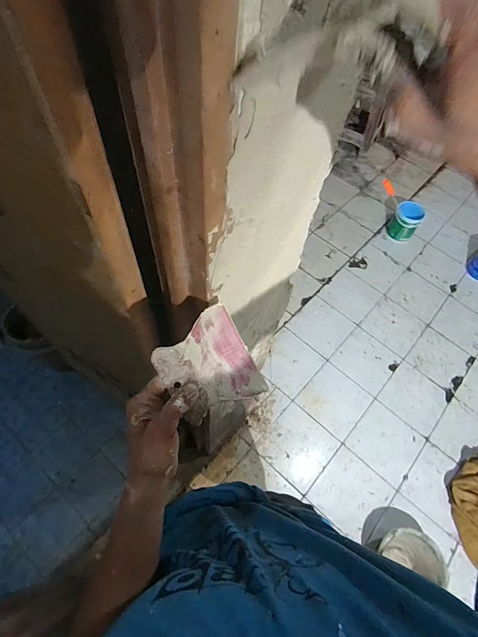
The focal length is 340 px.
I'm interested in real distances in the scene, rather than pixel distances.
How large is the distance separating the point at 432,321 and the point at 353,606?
6.419ft

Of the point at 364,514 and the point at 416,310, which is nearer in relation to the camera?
the point at 364,514

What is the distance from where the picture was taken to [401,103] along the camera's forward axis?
0.636 ft

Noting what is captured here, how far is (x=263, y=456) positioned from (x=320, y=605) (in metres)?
1.304

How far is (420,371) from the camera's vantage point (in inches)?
69.21

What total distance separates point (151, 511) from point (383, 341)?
1710mm

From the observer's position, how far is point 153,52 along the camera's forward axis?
8.92 inches

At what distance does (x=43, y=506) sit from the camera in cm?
135.1

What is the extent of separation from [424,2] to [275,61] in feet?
0.375

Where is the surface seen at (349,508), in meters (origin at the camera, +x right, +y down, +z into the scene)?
(0.470, 0.806, 1.390)

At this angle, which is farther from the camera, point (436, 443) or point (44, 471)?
point (436, 443)

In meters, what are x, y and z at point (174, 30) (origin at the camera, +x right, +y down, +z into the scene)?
(-0.038, -0.171, 0.213)

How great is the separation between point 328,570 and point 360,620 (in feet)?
0.243

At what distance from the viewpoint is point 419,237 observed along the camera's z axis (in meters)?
2.240

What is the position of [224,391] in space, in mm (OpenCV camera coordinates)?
(-17, 91, 417)

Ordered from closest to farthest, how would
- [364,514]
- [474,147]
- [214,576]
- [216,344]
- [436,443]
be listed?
[474,147] < [214,576] < [216,344] < [364,514] < [436,443]

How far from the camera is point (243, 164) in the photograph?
0.998ft

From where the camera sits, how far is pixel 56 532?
4.280 ft

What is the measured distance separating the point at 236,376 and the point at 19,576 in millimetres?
1415

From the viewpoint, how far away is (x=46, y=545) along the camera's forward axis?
1279 millimetres

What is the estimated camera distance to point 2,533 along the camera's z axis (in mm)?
1289

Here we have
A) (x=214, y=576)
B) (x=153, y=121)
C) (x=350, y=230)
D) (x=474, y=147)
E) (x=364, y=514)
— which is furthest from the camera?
(x=350, y=230)

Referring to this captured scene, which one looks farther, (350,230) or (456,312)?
(350,230)
